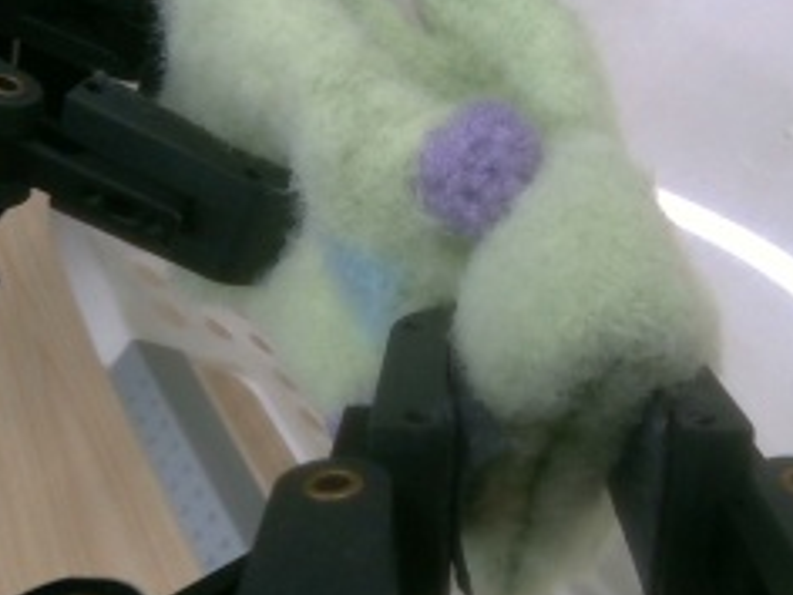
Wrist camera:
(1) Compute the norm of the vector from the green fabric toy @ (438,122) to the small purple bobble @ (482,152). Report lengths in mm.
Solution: About 7 mm
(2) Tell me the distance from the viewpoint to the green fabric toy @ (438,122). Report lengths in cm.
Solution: About 8.7 cm
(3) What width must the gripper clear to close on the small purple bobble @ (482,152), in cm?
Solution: About 1.2 cm
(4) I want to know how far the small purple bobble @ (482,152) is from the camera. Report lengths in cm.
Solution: About 8.5 cm
